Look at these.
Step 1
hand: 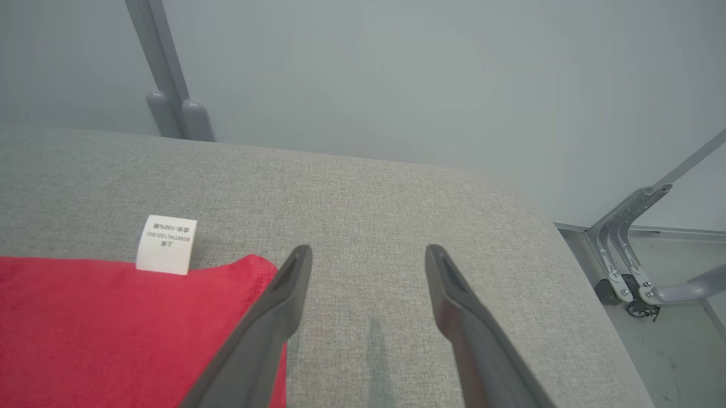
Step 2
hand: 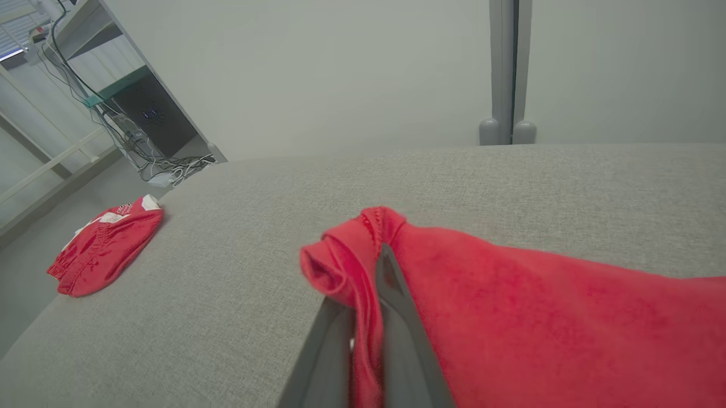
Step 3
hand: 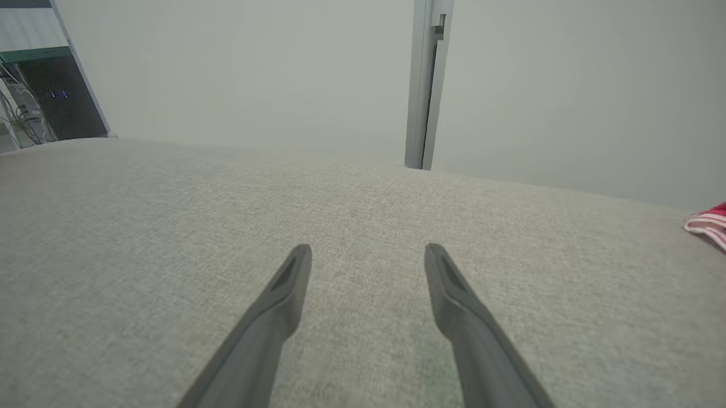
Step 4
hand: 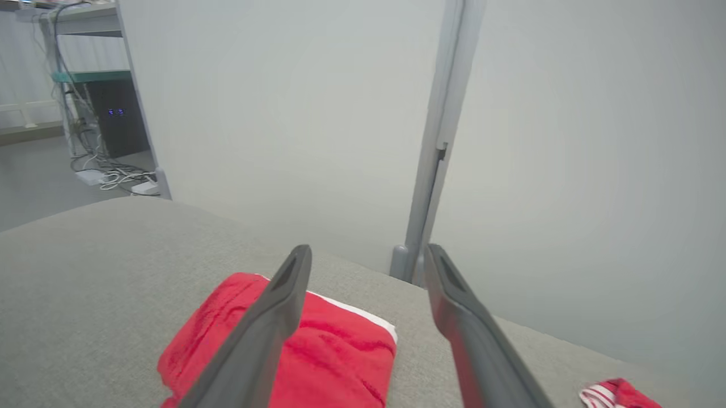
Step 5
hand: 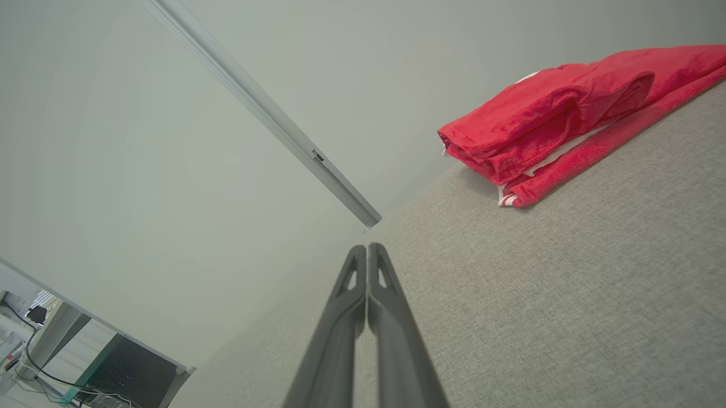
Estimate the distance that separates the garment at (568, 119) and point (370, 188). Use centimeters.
About 56 centimeters.
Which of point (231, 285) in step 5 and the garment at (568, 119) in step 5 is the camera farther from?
Point (231, 285) in step 5.
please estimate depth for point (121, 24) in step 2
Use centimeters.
About 76 centimeters.
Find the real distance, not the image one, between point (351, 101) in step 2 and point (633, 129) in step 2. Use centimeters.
About 56 centimeters.
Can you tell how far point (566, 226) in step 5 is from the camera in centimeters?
About 21 centimeters.
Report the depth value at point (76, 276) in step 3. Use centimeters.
About 14 centimeters.
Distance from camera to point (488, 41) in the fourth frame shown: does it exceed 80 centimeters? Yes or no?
No.
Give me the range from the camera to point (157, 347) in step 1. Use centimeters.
About 13 centimeters.
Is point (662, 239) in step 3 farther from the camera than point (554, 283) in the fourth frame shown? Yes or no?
No.
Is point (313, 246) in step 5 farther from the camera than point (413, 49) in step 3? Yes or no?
Yes.
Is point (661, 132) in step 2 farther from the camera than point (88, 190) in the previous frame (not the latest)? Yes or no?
No.
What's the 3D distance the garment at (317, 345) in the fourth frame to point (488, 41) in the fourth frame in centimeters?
About 52 centimeters.
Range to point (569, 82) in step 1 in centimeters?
About 45 centimeters.
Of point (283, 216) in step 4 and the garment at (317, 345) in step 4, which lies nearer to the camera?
The garment at (317, 345) in step 4.
